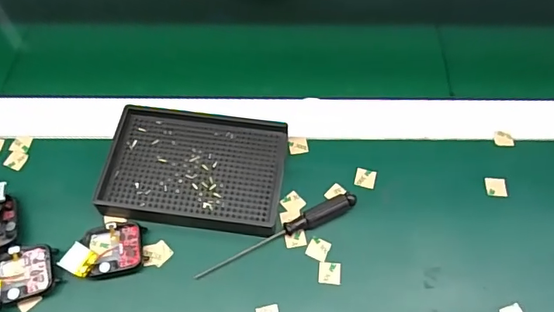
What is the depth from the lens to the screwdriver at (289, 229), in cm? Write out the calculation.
Edge pixels: (193, 278), (355, 196)
True size across the view: about 13.6 cm
Size in pixels = sqrt((355 - 193)^2 + (278 - 196)^2) = 182 px
Focal length: about 460 px
Distance = focal length * true size / size in pixels = 460 * 13.6 / 182 = 34.4 cm
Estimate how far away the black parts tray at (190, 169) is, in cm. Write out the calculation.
Edge pixels: (107, 158), (282, 180)
True size across the view: about 14.1 cm
Size in pixels = sqrt((282 - 107)^2 + (180 - 158)^2) = 176 px
Distance = focal length * true size / size in pixels = 460 * 14.1 / 176 = 36.9 cm
